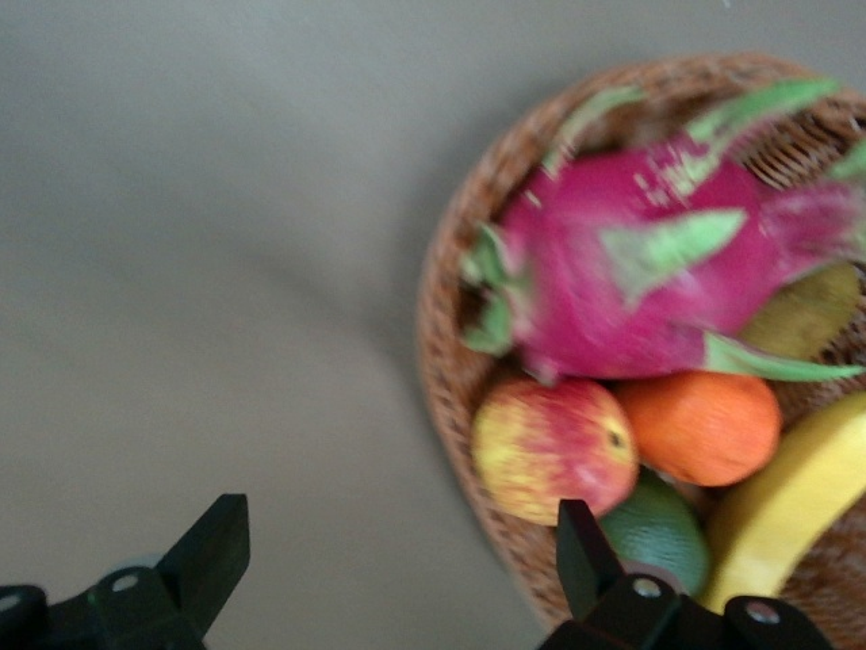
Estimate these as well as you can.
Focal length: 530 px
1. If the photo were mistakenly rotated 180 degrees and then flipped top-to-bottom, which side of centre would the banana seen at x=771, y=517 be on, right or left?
left
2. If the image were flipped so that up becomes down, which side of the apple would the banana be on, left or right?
right
